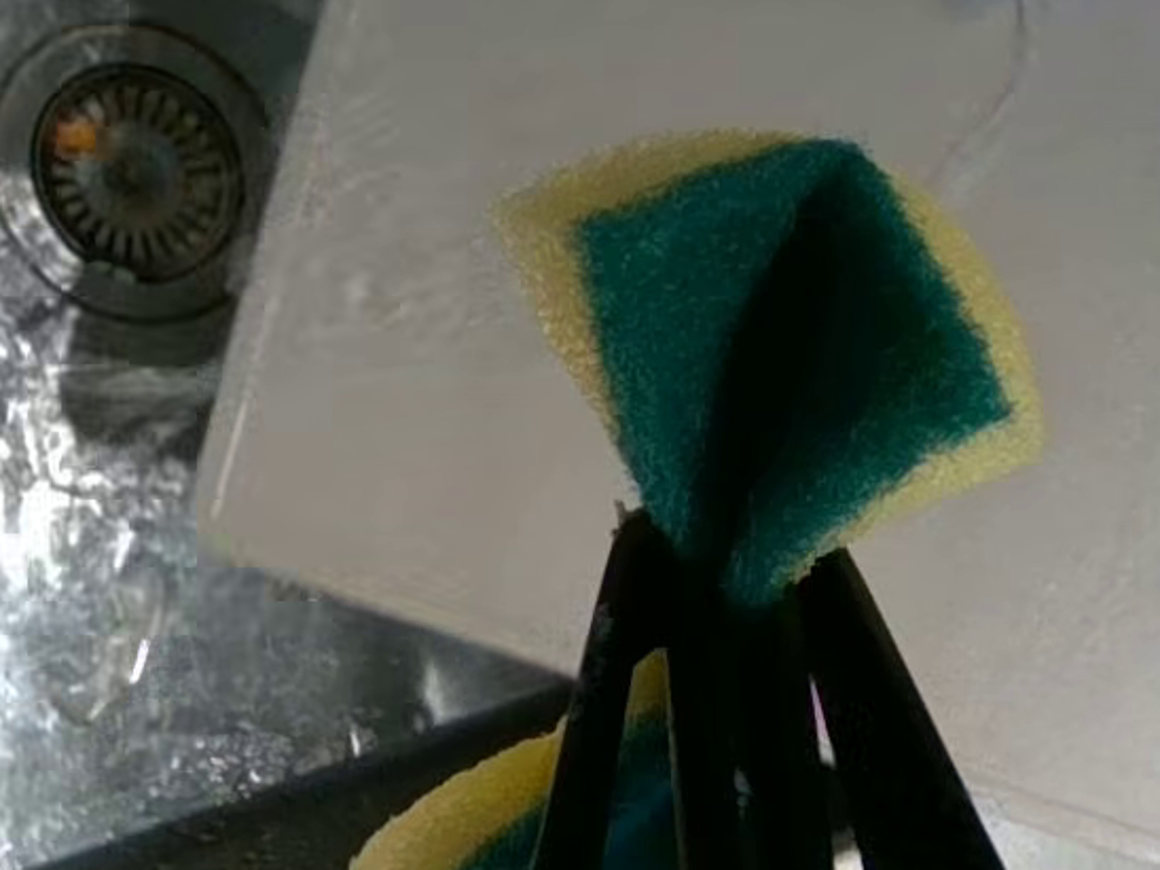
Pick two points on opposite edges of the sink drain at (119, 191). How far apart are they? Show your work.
True size: about 11.5 cm
Edge pixels: (100, 313), (146, 26)
Apparent size = sqrt((146 - 100)^2 + (313 - 26)^2) = 291 px
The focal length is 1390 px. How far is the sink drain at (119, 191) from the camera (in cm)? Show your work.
Distance from the camera = focal length * true size / apparent size = 1390 * 11.5 / 291 = 54.9 cm
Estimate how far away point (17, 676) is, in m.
0.531
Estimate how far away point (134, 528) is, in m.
0.554
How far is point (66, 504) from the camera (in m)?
0.538
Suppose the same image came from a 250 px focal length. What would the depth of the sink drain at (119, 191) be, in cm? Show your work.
Distance from the camera = focal length * true size / apparent size = 250 * 11.5 / 291 = 9.9 cm
